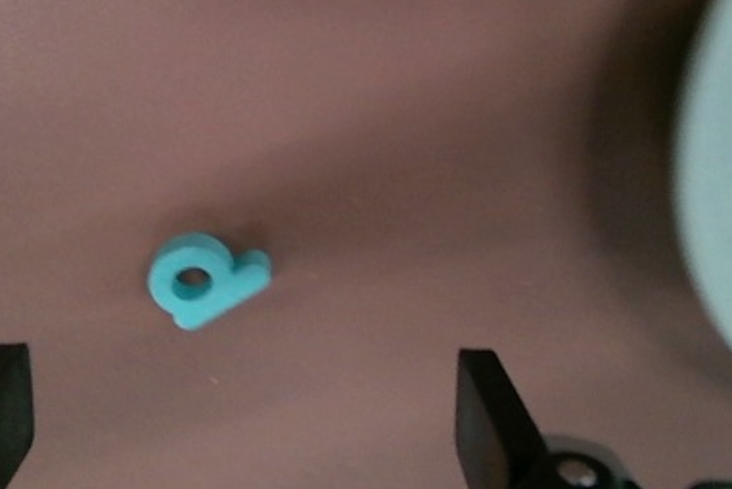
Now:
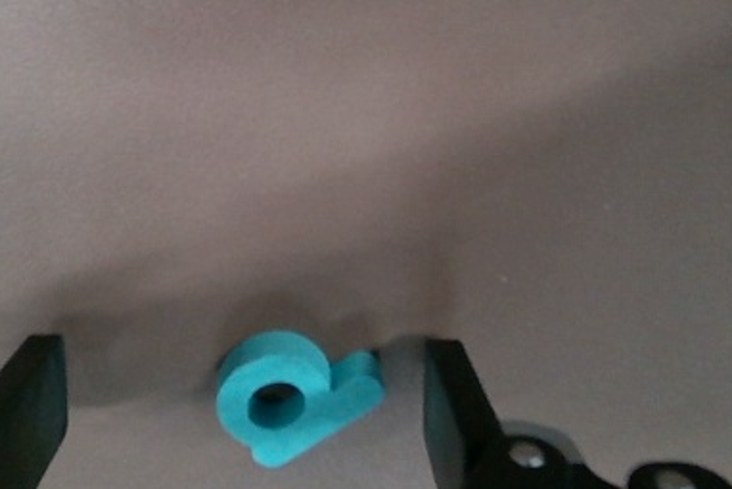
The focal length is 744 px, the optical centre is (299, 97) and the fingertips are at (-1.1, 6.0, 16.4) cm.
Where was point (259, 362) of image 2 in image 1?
[180, 253]
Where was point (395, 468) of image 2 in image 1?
[281, 336]
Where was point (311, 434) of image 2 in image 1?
[217, 305]
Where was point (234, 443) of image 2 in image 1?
[160, 310]
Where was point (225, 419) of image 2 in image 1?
[153, 292]
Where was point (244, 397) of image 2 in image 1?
[168, 277]
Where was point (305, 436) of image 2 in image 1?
[212, 307]
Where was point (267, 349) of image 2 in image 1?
[186, 244]
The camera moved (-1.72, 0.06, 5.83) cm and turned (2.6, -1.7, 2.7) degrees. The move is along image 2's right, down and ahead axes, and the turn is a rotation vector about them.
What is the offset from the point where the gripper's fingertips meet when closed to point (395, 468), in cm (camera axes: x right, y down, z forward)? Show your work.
Same point in image 1: (281, 336)
Lens distortion: small
Without the rotation = (281, 336) rotated by (-2.6, 1.7, -2.7) degrees = (315, 374)
Shift in y = 374 - 468 = -94 px
Pixels from centre = 374 - 97 = 277 px
Depth = (focal length * move down - pixels from centre * move ahead) / shift = (744 * 0.06 - 277 * 5.83) / (-94) = (44.64 - 1614.91) / (-94) = -1570.27 / (-94) = 16.7 cm
Right of the camera = (x - centre x) * depth / focal length = (395 - 299) * 16.7 / 744 = 2.2 cm
Down from the camera = (y - centre y) * depth / focal length = (468 - 97) * 16.7 / 744 = 8.3 cm
From the fingertips = (right, down, depth) - fingertips = (2.2, 8.3, 16.7) - (-1.1, 6.0, 16.4) = (3.3, 2.3, 0.3) cm
Between the fingers? no
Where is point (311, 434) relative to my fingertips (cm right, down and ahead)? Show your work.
Same point in image 1: (217, 305)
Lens distortion: small
Without the rotation = (217, 305) rotated by (-2.6, 1.7, -2.7) degrees = (249, 344)
Shift in y = 344 - 434 = -90 px
Pixels from centre = 344 - 97 = 247 px
Depth = (focal length * move down - pixels from centre * move ahead) / shift = (744 * 0.06 - 247 * 5.83) / (-90) = (44.64 - 1440.01) / (-90) = -1395.37 / (-90) = 15.5 cm
Right of the camera = (x - centre x) * depth / focal length = (311 - 299) * 15.5 / 744 = 0.2 cm
Down from the camera = (y - centre y) * depth / focal length = (434 - 97) * 15.5 / 744 = 7.0 cm
From the fingertips = (right, down, depth) - fingertips = (0.2, 7.0, 15.5) - (-1.1, 6.0, 16.4) = (1.3, 1.0, -0.9) cm
Between the fingers? maybe
